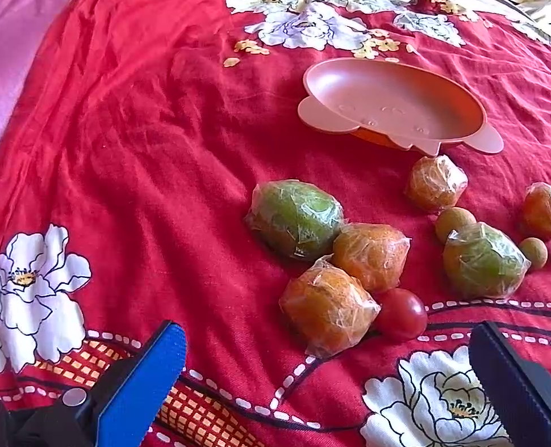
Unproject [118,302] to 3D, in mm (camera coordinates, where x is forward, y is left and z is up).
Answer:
(178, 88, -42)

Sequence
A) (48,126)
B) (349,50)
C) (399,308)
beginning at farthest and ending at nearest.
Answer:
(349,50)
(48,126)
(399,308)

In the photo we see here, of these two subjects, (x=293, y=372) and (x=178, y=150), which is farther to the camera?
(x=178, y=150)

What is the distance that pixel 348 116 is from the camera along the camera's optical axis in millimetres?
272

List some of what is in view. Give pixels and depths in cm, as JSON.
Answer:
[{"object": "red floral bedspread", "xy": [145, 152], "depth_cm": 25.1}]

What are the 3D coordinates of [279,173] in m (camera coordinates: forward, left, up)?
(0.236, -0.002, 0.034)

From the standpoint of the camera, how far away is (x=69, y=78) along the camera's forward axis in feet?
0.919

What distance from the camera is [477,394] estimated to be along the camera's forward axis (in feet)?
0.464

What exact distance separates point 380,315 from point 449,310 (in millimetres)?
45

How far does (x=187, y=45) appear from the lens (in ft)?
1.192

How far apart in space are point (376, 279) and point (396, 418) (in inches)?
2.84

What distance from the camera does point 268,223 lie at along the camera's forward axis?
0.191 metres

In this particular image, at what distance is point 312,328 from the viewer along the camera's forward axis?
6.11 inches

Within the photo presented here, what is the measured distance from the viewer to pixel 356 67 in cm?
29.8

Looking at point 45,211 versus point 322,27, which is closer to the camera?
point 45,211

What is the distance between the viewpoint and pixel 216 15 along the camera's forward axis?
41.9cm

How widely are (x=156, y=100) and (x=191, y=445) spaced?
0.276 m

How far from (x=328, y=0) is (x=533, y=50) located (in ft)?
1.195
